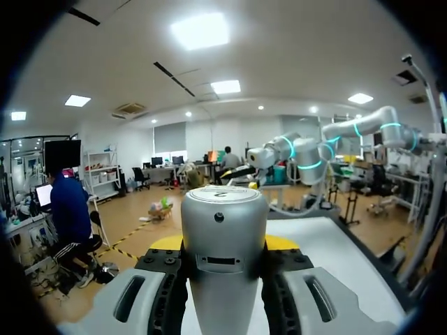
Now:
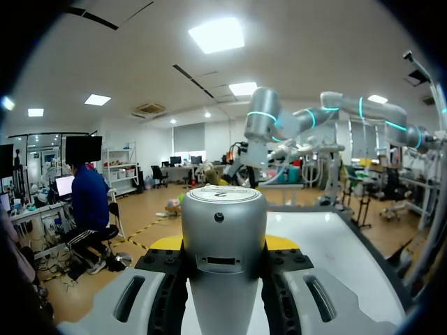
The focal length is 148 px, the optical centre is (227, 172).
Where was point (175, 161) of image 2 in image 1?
[156, 162]
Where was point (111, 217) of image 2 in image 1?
[93, 227]
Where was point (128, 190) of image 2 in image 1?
[110, 194]
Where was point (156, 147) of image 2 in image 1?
[137, 148]
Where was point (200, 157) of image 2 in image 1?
[181, 157]
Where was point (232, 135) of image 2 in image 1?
[213, 133]
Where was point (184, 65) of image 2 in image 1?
[165, 62]
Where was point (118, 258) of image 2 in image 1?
[105, 269]
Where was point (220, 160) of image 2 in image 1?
[202, 160]
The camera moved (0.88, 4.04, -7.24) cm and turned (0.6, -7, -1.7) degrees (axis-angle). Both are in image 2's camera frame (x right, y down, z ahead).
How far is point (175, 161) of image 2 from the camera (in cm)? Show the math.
Match in image 1: (156, 162)
Lens distortion: too large to triangulate
Estimated depth ≈ 564.3 cm
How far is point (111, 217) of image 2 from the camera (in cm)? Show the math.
Match in image 1: (93, 227)
Lens distortion: too large to triangulate
Estimated depth ≈ 228.3 cm
